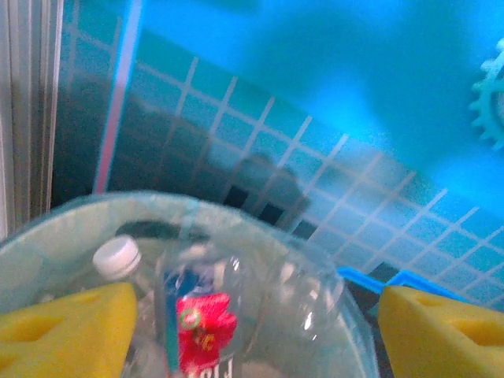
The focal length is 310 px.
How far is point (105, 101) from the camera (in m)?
0.301
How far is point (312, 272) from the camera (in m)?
0.265
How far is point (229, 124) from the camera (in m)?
0.293
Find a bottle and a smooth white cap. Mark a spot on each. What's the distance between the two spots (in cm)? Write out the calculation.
Bottle: pixel (207, 313), depth ≈ 19.4 cm
Smooth white cap: pixel (114, 260), depth ≈ 20.8 cm
Offset across the image ≈ 7.2 cm
Depth offset = 20.8 - 19.4 = 1.4 cm
Distance = √(offset across the image² + depth offset²) = √(7.2² + 1.4²) = 7.3 cm
